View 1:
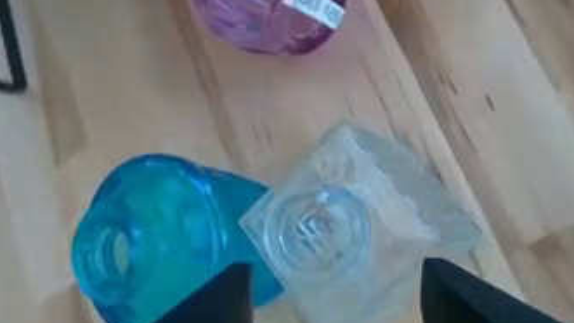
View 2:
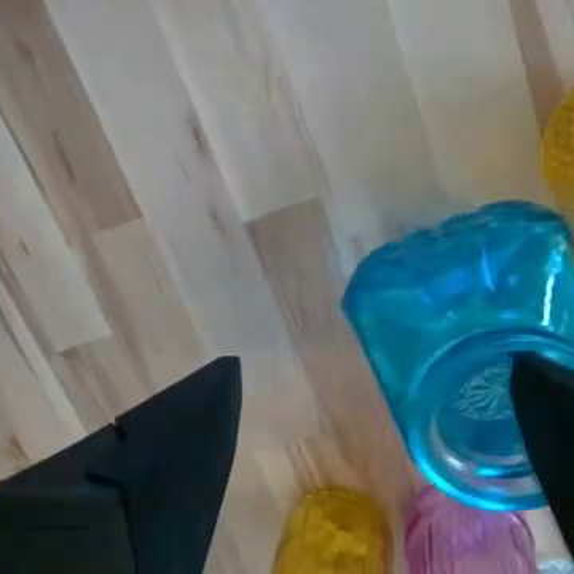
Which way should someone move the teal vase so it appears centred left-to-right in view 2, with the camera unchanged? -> left
